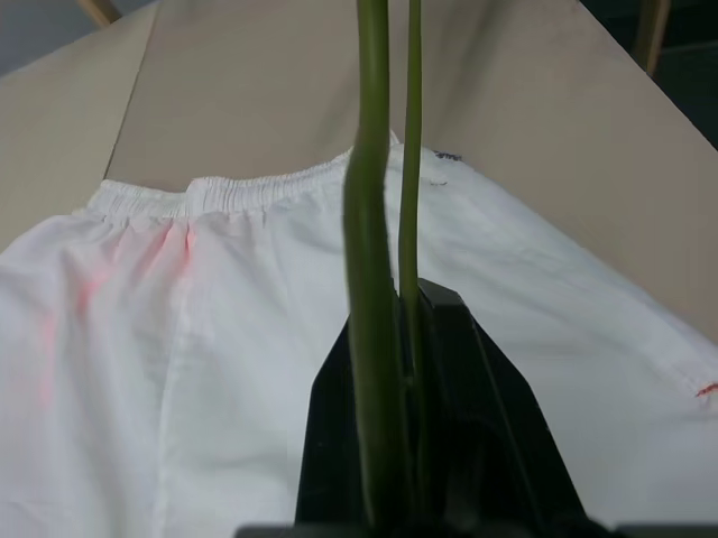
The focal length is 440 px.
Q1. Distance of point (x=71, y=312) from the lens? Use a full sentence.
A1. The z-distance from the camera to point (x=71, y=312) is 11.4 inches.

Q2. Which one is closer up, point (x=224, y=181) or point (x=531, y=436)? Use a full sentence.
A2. In this photo, of point (x=224, y=181) and point (x=531, y=436), the one closer to the camera is point (x=531, y=436).

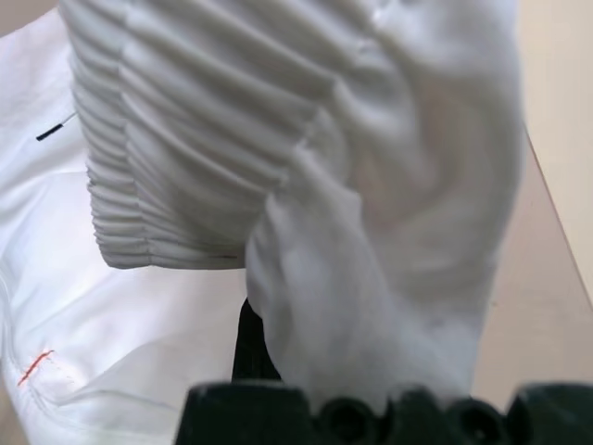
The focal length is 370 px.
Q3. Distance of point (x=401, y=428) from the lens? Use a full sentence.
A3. The z-distance from the camera to point (x=401, y=428) is 2.1 inches.

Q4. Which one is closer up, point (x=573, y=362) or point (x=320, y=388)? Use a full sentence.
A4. In this photo, of point (x=573, y=362) and point (x=320, y=388), the one closer to the camera is point (x=320, y=388).

